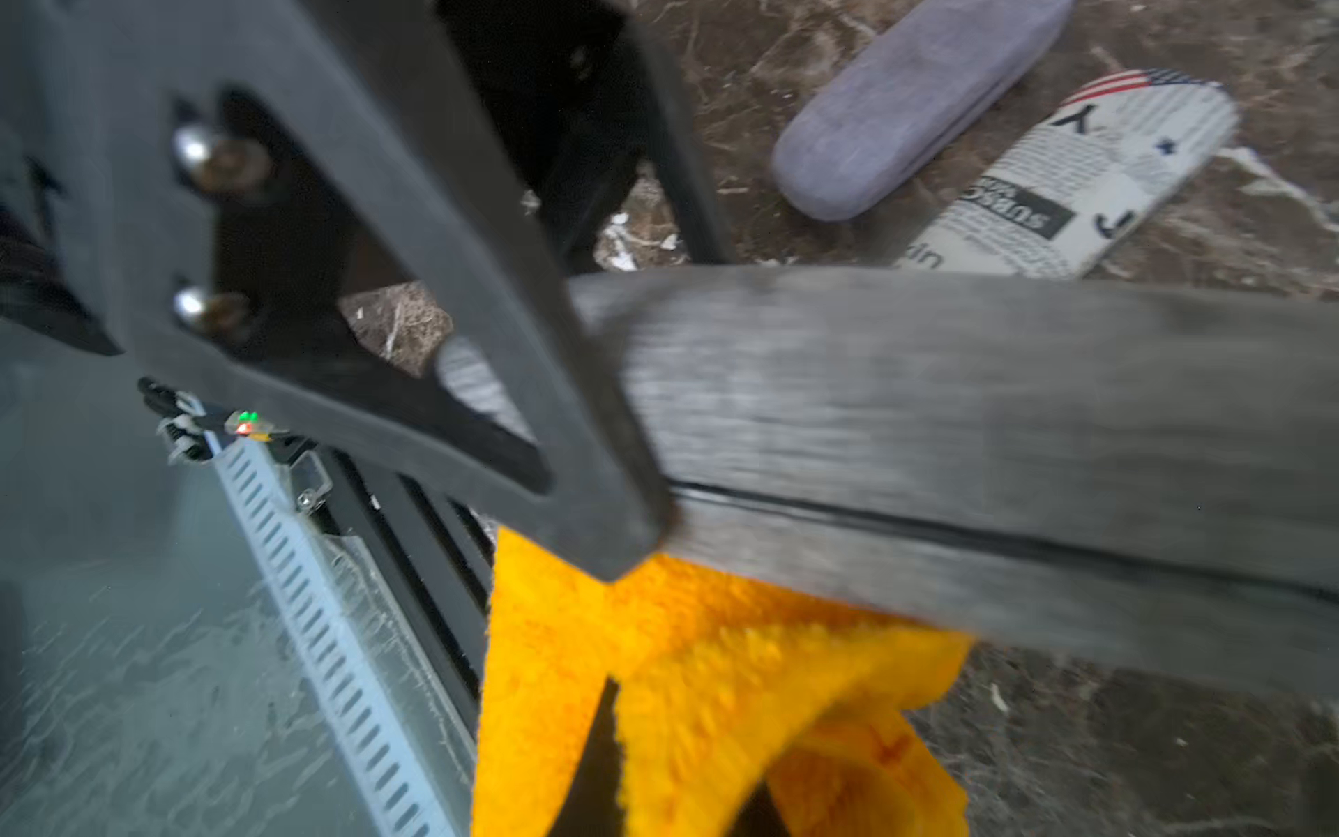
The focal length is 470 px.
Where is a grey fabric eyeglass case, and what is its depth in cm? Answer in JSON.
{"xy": [955, 54], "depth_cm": 22.4}
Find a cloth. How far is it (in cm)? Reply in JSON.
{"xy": [769, 681], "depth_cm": 6.7}
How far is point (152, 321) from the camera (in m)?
0.061
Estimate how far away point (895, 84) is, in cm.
23.0
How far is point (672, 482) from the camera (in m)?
0.061
